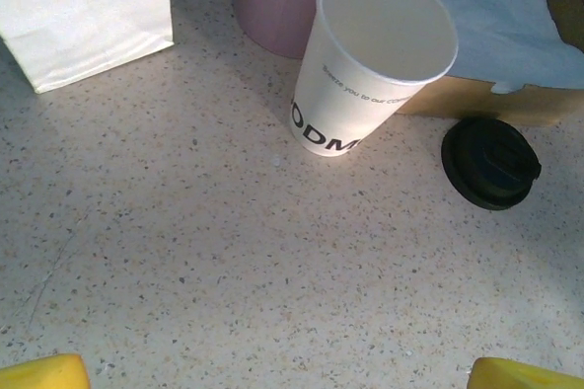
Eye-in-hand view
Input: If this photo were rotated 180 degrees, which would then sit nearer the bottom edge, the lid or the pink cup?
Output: The pink cup.
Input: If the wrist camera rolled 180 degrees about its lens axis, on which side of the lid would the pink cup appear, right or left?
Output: Right.
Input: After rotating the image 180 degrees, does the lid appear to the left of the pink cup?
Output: Yes.
